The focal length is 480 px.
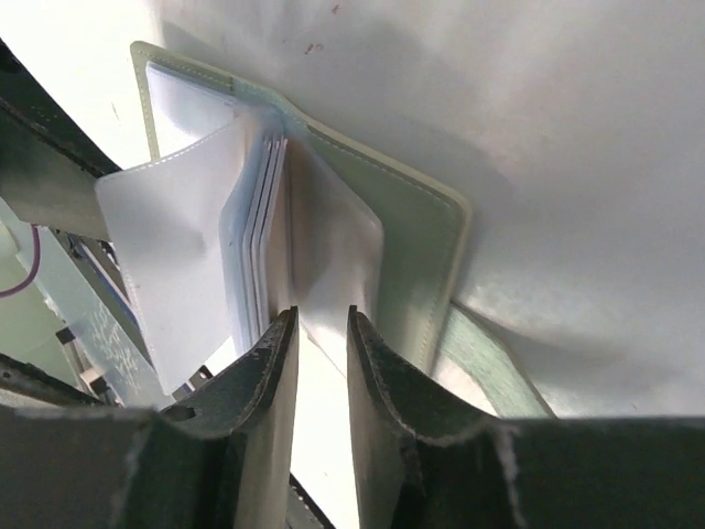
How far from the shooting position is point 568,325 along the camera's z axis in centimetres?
12.4

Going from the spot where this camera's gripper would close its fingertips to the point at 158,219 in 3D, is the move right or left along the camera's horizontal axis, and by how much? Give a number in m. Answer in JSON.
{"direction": "left", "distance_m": 0.054}

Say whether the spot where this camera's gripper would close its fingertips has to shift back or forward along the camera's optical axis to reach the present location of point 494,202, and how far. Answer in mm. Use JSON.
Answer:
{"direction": "back", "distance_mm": 26}

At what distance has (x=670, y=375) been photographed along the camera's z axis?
112mm

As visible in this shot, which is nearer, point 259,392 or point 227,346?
point 259,392

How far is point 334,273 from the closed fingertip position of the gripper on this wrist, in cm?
3.2

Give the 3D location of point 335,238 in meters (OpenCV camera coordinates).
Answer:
(-0.006, -0.009, 0.169)

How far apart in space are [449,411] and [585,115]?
67mm

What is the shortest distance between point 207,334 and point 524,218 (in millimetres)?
127

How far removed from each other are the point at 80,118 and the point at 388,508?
0.333 m

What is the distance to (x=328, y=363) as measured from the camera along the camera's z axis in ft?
0.728

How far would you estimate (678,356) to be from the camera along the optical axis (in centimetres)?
10.9

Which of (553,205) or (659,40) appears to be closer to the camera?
(659,40)

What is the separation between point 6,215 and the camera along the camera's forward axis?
31.21 inches

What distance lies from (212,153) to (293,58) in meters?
0.043

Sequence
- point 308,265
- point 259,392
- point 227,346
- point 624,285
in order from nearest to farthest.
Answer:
point 259,392, point 624,285, point 308,265, point 227,346

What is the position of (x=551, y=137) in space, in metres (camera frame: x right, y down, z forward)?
(0.043, -0.028, 0.106)

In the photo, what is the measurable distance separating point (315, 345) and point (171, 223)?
95 mm

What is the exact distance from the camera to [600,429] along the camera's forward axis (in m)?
0.034

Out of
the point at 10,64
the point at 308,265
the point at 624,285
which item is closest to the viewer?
the point at 624,285

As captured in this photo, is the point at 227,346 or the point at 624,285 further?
the point at 227,346

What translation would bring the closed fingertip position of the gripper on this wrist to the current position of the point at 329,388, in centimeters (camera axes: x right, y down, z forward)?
(-0.2, 4.4, 8.5)

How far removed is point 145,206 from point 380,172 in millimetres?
74

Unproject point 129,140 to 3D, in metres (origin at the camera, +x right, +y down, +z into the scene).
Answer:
(-0.129, -0.071, 0.265)

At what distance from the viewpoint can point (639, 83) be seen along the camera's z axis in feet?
0.295

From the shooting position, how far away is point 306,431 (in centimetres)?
28.1

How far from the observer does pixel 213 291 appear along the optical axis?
181mm
